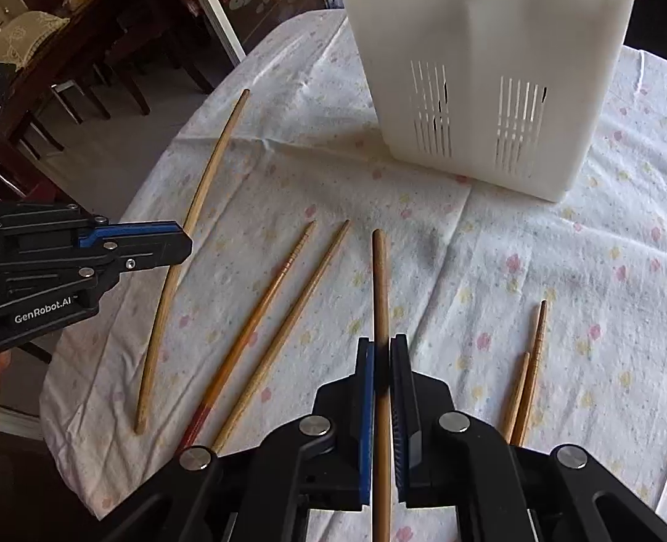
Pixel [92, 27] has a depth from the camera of 129 centimeters.
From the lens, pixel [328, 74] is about 35 centimeters away.
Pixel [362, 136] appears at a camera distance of 29 centimeters.
